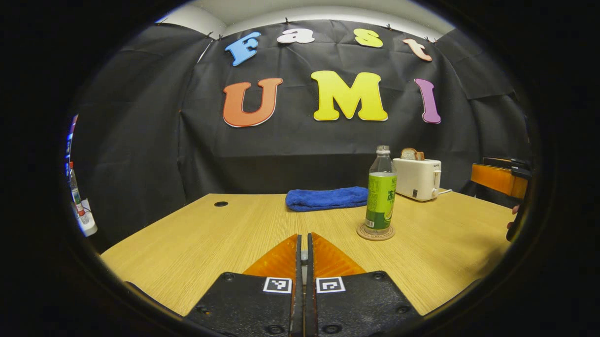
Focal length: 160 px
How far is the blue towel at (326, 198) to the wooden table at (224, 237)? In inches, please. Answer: about 13.0 inches
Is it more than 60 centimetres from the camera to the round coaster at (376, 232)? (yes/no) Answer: no
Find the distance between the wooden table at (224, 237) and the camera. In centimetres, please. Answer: about 28.0 centimetres
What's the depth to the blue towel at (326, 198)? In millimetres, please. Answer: about 490 millimetres
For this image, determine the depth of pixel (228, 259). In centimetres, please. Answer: about 20.4 centimetres
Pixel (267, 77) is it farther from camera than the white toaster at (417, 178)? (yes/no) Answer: yes
